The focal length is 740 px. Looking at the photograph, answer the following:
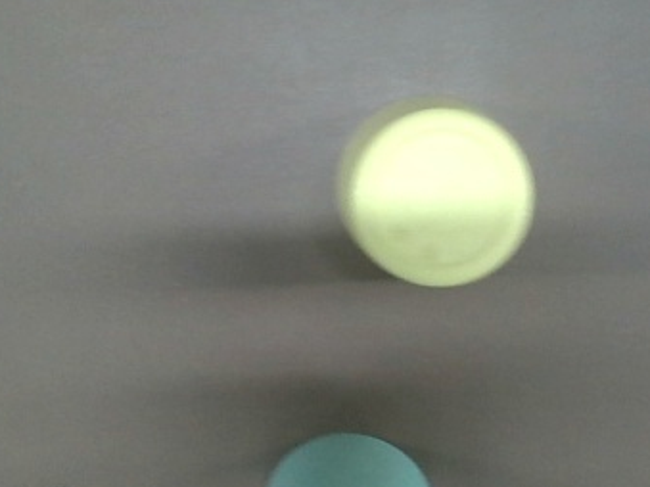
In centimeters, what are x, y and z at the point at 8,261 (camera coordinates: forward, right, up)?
(32.8, -13.8, -0.8)

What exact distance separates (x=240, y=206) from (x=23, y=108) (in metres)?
0.102

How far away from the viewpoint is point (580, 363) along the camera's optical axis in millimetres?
316

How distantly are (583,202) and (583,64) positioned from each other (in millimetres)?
57

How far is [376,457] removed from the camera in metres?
0.314

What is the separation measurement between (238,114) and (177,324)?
0.312ft

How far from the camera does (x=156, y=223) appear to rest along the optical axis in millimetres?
321

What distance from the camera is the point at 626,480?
320 mm

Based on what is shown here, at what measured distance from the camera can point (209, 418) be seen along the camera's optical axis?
0.331m

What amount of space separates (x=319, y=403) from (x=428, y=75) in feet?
0.486

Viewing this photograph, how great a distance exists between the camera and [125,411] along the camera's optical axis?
1.093 ft

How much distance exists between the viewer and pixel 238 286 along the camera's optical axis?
32.2 cm

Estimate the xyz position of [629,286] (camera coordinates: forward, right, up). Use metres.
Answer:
(0.310, 0.129, -0.018)

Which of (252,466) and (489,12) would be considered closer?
(489,12)

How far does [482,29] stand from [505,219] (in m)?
0.108

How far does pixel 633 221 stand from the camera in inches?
12.07

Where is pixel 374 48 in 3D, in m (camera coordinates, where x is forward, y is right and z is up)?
(0.305, 0.021, 0.080)

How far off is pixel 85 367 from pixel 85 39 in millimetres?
142

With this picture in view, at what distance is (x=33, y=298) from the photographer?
330mm
